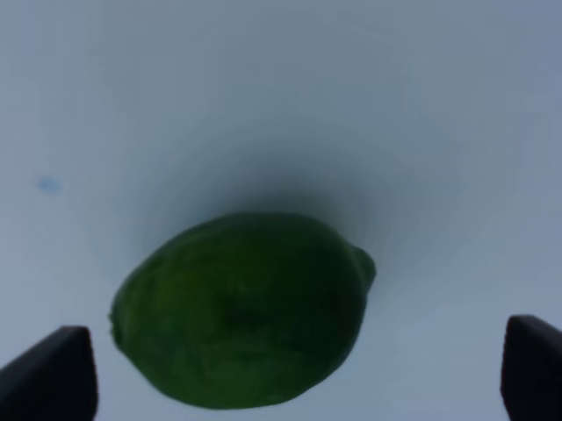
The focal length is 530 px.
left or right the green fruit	left
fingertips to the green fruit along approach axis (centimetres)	3.8
